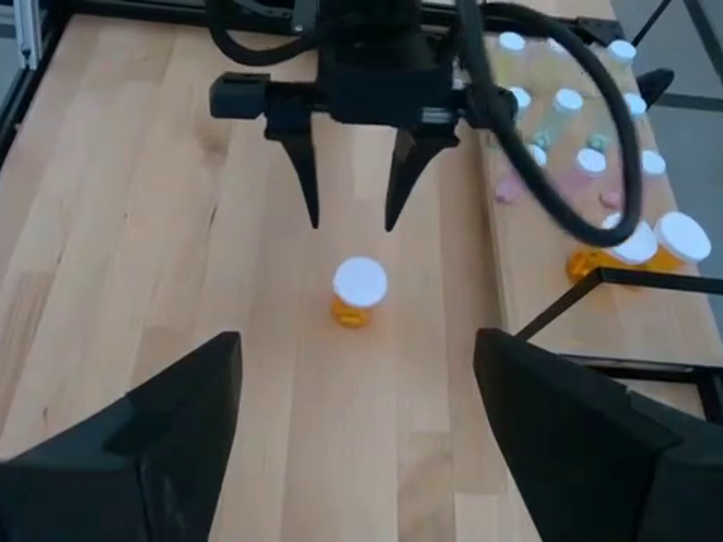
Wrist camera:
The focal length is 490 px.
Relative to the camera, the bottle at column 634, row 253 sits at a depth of 39 cm.
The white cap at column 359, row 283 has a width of 4 cm.
